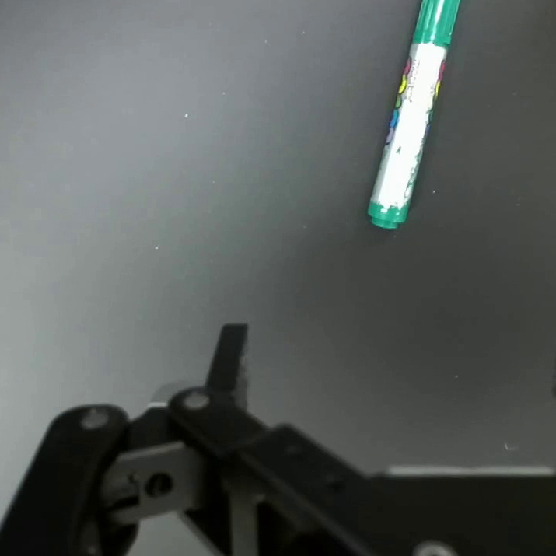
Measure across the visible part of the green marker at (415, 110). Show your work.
Actual span ≈ 1.8 cm
Opposite edges: (395, 105), (432, 115)
Apparent span = √((432 − 395)² + (115 − 105)²) = 38 px
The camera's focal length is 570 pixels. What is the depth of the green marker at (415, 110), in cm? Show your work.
Depth = focal length × actual span ÷ apparent span = 570 × 1.8 ÷ 38 = 27.0 cm
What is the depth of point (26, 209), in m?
0.30
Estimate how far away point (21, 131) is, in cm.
28.3
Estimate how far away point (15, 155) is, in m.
0.29
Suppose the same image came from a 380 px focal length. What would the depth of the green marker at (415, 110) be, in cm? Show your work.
Depth = focal length × actual span ÷ apparent span = 380 × 1.8 ÷ 38 = 18.0 cm
